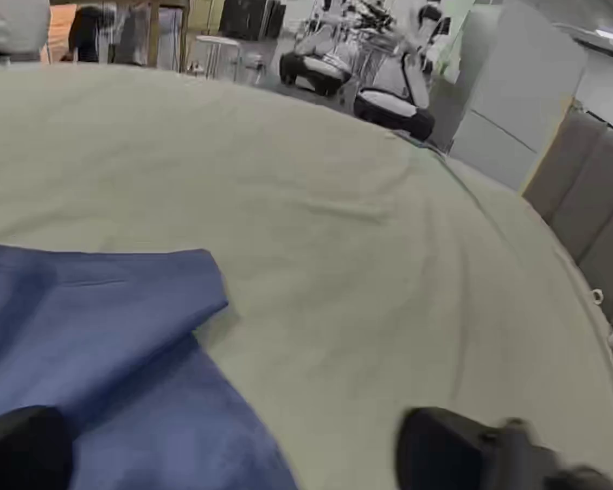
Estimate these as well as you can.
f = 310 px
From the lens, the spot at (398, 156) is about 604 mm away.
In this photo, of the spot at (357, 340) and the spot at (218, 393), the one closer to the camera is the spot at (218, 393).
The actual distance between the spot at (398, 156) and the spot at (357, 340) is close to 484 mm.
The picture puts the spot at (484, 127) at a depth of 2466 mm.
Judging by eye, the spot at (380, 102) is 2399 mm from the camera.
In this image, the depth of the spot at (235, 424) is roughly 137 mm.
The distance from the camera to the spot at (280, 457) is 135 mm.
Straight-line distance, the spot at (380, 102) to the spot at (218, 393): 2668 mm.
